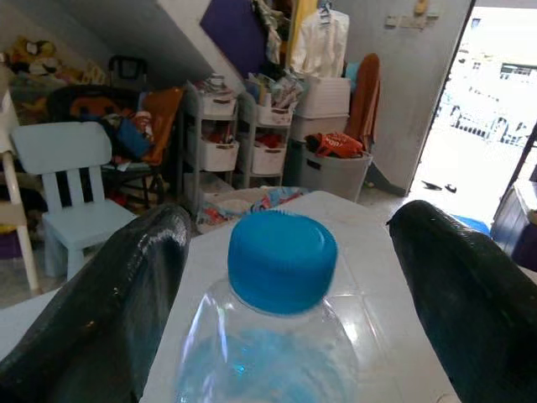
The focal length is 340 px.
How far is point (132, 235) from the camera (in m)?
0.075
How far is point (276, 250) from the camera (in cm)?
7.9
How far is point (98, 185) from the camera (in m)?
1.403
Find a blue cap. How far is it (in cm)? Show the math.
Position in the image: (283, 259)
Endpoints: (228, 252), (333, 274)
Apparent size = √((333 − 228)² + (274 − 252)²) = 107 px
Real size ≈ 2.6 cm
Distance from the camera = focal length × real size ÷ apparent size = 340 × 2.6 ÷ 107 = 8.3 cm
